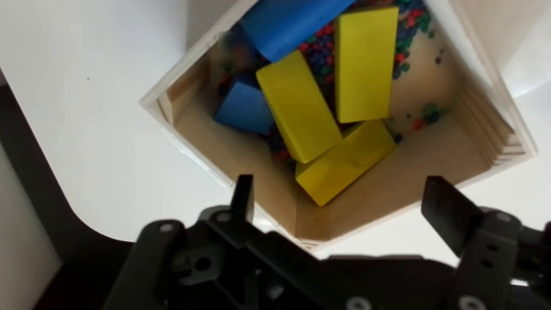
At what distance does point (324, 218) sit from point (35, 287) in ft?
2.97

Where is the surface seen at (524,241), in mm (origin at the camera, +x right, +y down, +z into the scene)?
(85, 29, 109)

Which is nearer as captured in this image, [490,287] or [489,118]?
[490,287]

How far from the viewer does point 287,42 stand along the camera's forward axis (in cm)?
16.2

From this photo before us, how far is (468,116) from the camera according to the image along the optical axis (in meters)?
0.18

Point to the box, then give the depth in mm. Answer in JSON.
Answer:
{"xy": [452, 150], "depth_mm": 183}

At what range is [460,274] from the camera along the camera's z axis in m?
0.08

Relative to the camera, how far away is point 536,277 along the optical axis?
0.11 m

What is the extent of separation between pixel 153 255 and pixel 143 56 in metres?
0.16

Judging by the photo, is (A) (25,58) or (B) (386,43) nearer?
(B) (386,43)

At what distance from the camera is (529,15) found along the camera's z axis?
17.1 centimetres

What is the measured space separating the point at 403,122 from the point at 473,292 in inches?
6.30

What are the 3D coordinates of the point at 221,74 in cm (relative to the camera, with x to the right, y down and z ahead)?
(-3.7, -5.4, 20.7)

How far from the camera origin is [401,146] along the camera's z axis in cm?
22.1

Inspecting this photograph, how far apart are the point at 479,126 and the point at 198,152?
153 mm

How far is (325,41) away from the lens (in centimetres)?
18.5

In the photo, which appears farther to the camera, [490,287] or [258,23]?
[258,23]

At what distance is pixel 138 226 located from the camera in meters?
0.31

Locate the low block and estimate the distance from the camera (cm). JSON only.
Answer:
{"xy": [347, 165], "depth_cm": 22.5}
